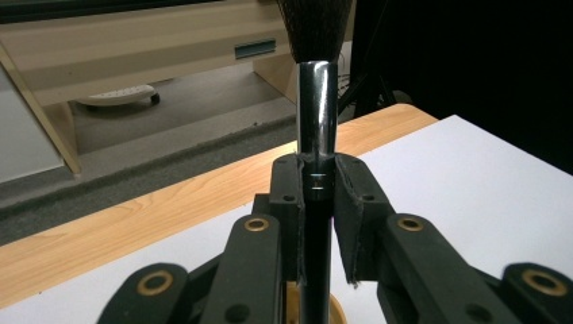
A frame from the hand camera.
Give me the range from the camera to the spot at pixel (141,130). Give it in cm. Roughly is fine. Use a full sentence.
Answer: The spot at pixel (141,130) appears at a camera distance of 152 centimetres.
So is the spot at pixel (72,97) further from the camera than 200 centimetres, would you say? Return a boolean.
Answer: false
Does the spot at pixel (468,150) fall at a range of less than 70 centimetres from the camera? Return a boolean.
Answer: true
